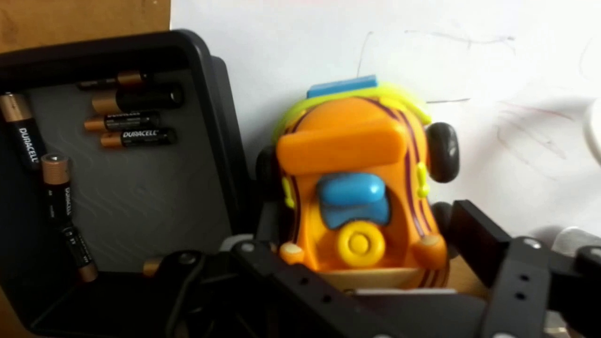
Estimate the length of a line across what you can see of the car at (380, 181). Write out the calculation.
Real size ≈ 8.3 cm
Edges: (261, 184), (450, 180)
Apparent size = √((450 - 261)² + (184 - 180)²) = 189 px
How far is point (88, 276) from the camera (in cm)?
25.6
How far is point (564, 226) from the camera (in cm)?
18.3
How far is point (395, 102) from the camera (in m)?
0.139
